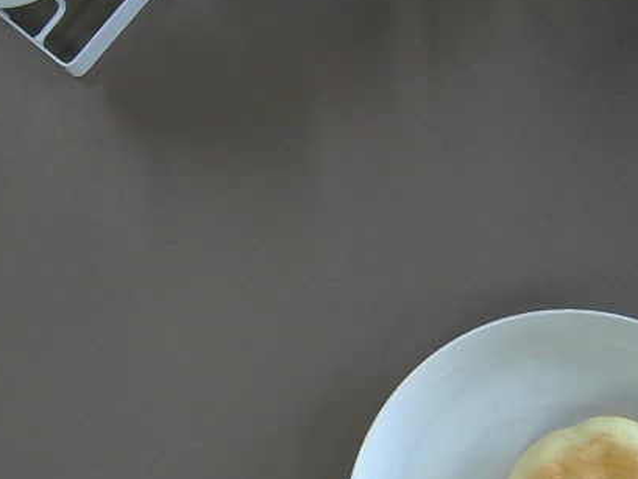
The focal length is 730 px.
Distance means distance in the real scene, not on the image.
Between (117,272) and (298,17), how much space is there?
158 mm

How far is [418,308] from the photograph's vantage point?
340 millimetres

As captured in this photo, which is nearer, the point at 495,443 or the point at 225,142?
the point at 495,443

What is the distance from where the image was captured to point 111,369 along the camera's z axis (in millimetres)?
353

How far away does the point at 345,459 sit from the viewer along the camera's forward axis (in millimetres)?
331

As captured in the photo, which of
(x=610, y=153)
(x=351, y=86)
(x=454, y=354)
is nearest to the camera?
(x=454, y=354)

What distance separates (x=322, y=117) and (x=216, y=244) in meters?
0.082

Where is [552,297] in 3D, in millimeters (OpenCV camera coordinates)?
(109, 27, 333)

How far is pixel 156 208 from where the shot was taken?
366mm

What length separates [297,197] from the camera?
358mm

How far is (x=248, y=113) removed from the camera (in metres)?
0.370

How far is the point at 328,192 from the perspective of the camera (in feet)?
1.169

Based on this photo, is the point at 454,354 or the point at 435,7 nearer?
the point at 454,354

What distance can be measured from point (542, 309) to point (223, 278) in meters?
0.152

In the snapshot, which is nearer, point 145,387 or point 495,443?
point 495,443

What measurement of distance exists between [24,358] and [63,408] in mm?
32

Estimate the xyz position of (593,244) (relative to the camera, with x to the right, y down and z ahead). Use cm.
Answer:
(12.9, 0.2, 33.5)

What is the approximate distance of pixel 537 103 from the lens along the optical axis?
351 mm

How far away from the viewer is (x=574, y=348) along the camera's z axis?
31.6 cm

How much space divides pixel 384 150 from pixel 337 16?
75mm

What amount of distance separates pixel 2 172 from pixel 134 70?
0.085 m

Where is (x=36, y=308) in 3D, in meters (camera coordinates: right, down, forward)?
(-0.139, 0.034, 0.364)

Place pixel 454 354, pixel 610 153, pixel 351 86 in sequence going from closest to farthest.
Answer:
pixel 454 354, pixel 610 153, pixel 351 86
